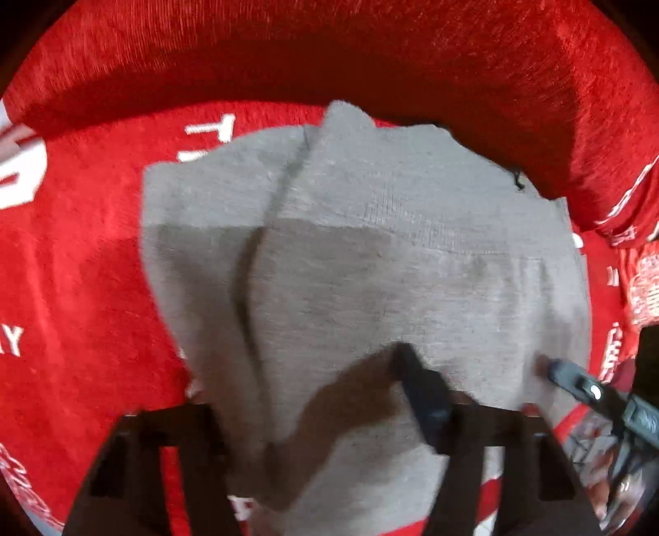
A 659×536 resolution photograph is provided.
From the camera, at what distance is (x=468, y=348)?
13.8 centimetres

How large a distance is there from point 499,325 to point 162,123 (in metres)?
0.277

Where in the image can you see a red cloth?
(82, 289)

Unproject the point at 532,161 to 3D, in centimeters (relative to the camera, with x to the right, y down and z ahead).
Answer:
(19.2, -11.4, 16.7)

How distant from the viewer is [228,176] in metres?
0.120

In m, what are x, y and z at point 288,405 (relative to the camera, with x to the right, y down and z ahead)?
(-0.019, 0.056, 0.104)

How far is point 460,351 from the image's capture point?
136mm

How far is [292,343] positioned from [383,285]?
53mm

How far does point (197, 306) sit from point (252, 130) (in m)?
0.116

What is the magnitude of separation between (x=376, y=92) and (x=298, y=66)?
5.2 centimetres

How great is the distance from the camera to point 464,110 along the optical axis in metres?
0.130

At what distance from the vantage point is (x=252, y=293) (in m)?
0.112

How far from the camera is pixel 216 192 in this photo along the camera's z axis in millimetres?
118

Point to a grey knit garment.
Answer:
[371,248]

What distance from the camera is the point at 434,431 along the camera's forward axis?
0.070 metres

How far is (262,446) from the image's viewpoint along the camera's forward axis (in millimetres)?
95
